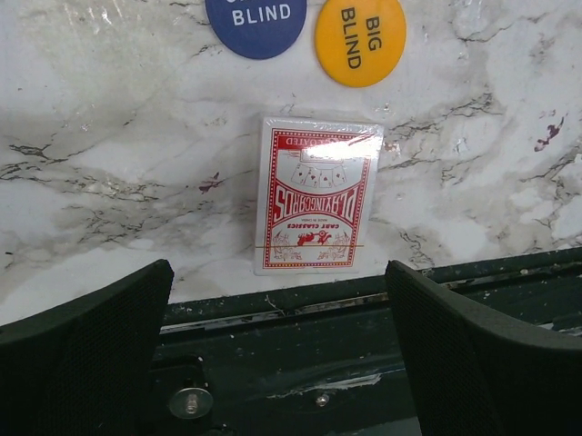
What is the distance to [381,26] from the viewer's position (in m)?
0.182

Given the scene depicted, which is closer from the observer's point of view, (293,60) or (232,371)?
(293,60)

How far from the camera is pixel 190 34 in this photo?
0.168m

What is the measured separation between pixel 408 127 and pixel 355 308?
132 mm

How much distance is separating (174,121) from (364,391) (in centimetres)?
24.7

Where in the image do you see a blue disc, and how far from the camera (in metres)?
[256, 14], 0.168 metres

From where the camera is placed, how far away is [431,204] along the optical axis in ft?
0.768

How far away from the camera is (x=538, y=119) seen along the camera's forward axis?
22.5 centimetres

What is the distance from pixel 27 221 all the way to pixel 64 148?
0.046m

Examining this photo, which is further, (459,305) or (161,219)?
(161,219)

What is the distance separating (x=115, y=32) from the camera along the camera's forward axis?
162mm

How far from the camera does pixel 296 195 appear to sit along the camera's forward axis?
19.2 centimetres

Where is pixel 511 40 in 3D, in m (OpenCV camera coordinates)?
(0.124, -0.104, 0.201)

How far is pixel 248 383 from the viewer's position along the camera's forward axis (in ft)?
0.865

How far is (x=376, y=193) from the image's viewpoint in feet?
0.731

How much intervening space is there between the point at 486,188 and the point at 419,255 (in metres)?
0.063

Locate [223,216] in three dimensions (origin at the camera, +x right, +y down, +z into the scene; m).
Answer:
(-0.041, -0.003, 0.208)

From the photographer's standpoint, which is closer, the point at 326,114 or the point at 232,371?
the point at 326,114
